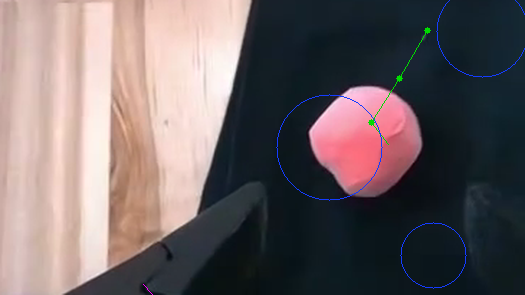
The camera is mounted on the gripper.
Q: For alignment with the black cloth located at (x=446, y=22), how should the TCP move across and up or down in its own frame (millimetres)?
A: right by 33 / up by 32
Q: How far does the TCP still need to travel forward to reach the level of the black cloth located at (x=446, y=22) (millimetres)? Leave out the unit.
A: 83
